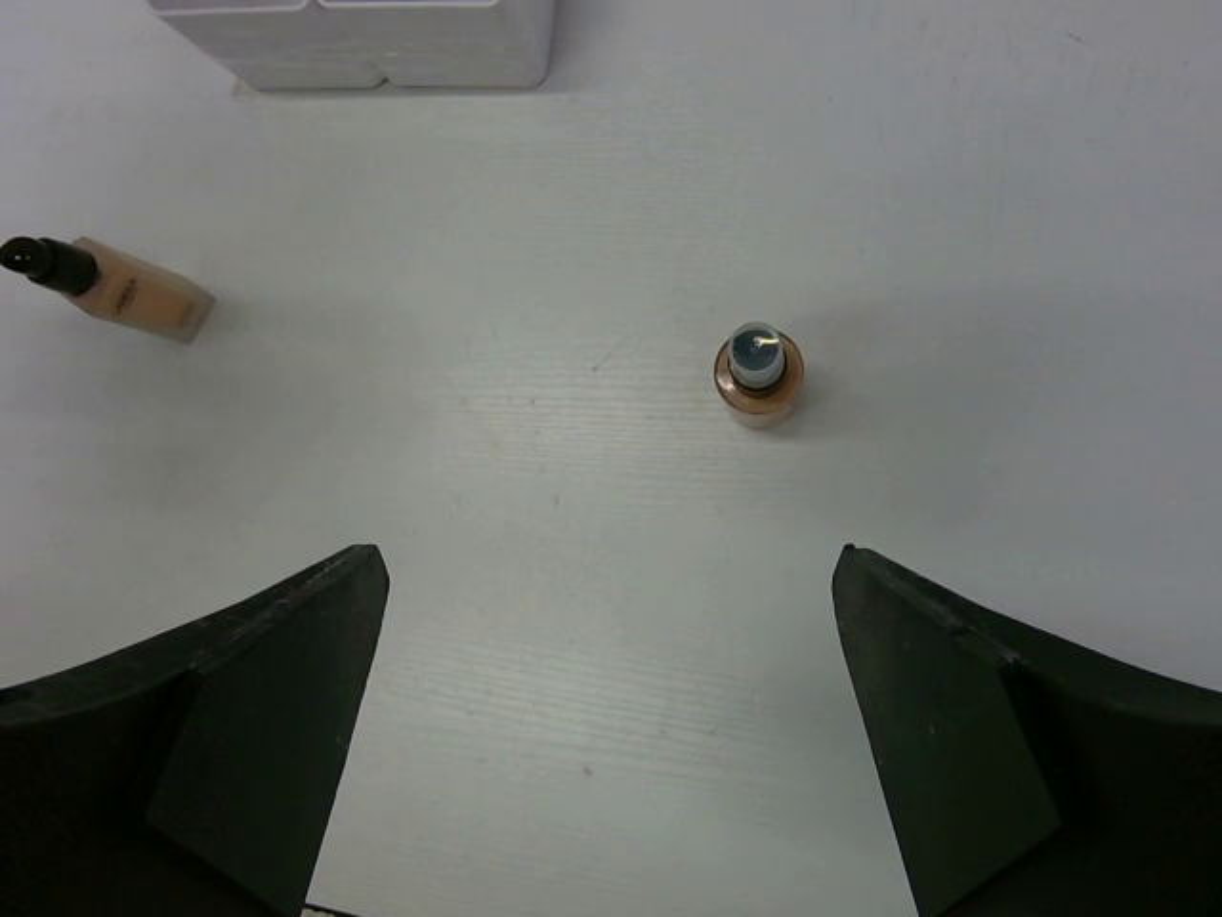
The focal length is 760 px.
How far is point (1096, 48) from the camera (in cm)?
33.4
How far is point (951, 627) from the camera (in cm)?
9.7
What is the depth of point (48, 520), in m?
0.440
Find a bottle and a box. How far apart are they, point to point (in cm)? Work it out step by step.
Bottle: at (115, 287), depth ≈ 36.6 cm
Box: at (369, 41), depth ≈ 36.4 cm
Gap across the image ≈ 17.4 cm
Depth gap = 36.6 - 36.4 = 0.2 cm
Total distance = sqrt(gap across the image^2 + depth gap^2) = sqrt(17.4^2 + 0.2^2) = 17.4 cm
